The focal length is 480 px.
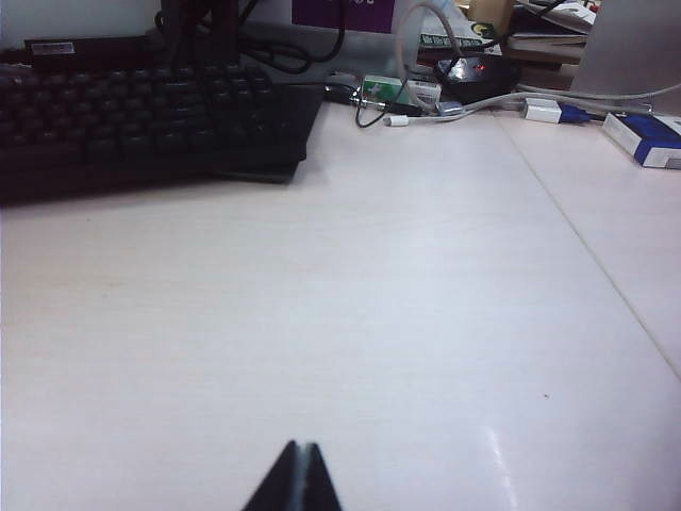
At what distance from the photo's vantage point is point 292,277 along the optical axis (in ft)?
1.042

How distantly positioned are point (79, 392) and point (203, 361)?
59 mm

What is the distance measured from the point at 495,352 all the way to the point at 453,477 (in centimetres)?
8.4

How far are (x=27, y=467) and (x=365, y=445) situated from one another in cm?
14.6

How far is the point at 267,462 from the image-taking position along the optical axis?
0.713 ft

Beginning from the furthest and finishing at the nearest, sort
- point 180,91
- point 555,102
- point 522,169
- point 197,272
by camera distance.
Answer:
point 555,102 → point 522,169 → point 180,91 → point 197,272

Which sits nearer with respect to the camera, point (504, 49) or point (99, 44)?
point (99, 44)

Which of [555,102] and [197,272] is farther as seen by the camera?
[555,102]

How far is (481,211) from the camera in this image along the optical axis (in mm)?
405

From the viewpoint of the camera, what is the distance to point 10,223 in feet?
1.105

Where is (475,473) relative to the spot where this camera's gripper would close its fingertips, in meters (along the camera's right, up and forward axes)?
(0.066, -0.061, 0.126)

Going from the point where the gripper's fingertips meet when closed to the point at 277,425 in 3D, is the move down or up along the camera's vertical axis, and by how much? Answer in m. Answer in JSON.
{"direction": "down", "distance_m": 0.043}

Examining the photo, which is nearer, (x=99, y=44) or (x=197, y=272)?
(x=197, y=272)

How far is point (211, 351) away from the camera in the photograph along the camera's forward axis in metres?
0.263

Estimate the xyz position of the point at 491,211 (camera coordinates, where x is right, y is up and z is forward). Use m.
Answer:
(0.119, 0.038, 0.406)

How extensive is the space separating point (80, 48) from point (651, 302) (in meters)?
0.565

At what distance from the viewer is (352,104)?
0.567m

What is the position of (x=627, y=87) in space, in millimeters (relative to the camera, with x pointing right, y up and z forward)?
(341, 207, 595)

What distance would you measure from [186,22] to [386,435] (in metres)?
0.420

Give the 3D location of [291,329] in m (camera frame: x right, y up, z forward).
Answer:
(-0.034, -0.042, 0.281)

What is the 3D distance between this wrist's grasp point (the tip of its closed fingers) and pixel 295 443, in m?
0.141

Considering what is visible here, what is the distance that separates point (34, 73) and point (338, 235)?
39.4 centimetres

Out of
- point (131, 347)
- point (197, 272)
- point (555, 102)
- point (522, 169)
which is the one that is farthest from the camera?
point (555, 102)

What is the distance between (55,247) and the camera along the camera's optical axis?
32.0 cm

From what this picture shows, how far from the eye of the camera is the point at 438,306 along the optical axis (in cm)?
30.8

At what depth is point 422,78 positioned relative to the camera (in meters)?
0.576

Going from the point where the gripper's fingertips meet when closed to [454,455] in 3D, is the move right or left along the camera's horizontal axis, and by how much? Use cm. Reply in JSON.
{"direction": "right", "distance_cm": 5.9}
